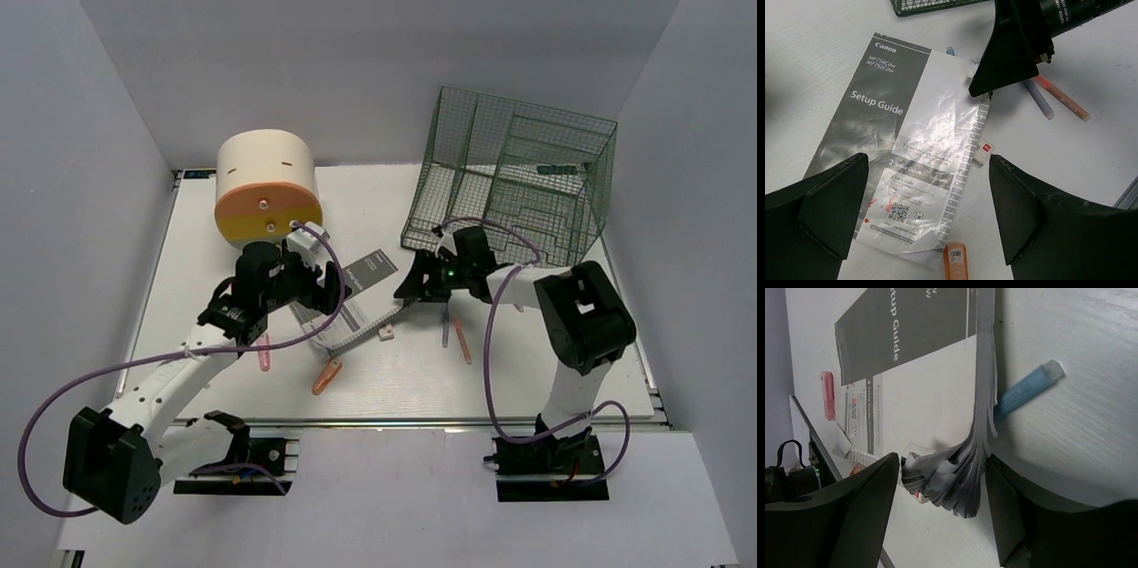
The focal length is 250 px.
Q1. How far is the fingertip position from the booklet at (910,149)?
A1. The Euclidean distance from the gripper fingertips to the booklet at (910,149) is 15.8 cm.

